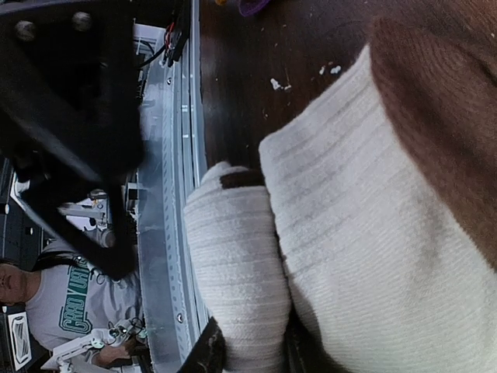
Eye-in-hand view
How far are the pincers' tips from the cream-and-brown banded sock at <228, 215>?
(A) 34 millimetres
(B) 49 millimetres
(B)
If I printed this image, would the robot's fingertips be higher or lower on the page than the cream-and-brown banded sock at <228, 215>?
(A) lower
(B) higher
(A)
